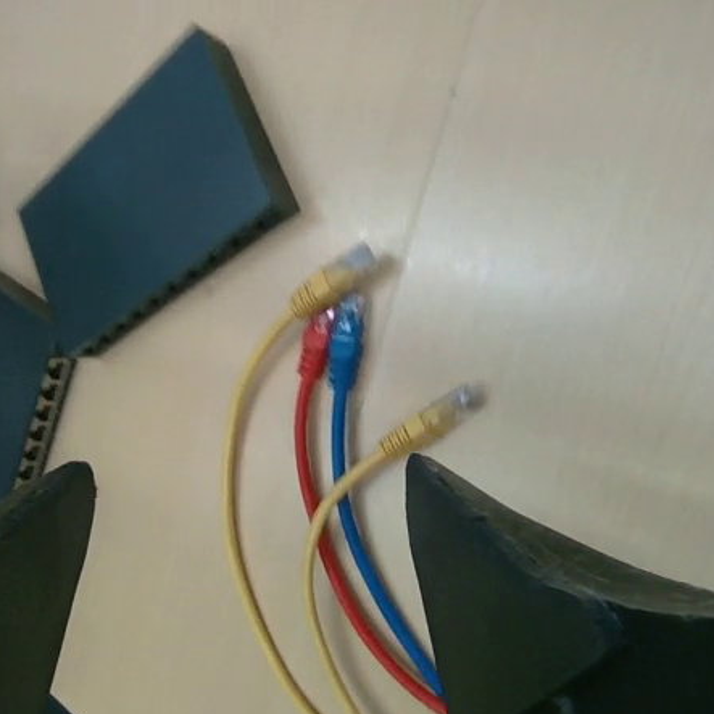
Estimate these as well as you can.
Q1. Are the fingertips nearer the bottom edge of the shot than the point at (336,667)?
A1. no

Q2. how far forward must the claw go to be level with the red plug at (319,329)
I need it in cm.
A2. 12 centimetres

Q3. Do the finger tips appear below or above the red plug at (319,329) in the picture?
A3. below

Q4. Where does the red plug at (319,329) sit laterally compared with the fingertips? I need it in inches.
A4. 1 inch right

